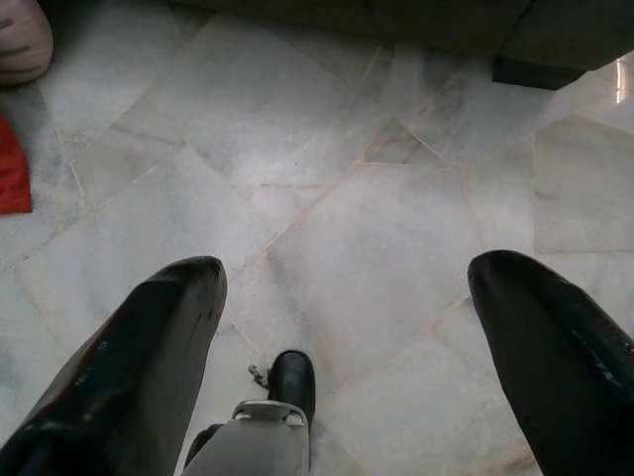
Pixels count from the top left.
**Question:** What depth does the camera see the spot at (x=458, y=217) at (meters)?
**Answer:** About 0.678 m.

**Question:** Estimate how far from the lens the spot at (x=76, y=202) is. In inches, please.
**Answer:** 27.6 in.

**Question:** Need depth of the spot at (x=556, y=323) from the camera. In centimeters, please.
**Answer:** The depth is 6.9 cm.

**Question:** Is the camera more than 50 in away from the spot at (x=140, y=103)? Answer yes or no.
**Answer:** No

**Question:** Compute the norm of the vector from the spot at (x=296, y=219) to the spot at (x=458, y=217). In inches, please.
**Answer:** About 10.8 in apart.

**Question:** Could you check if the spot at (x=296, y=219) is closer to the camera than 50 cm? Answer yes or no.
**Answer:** No

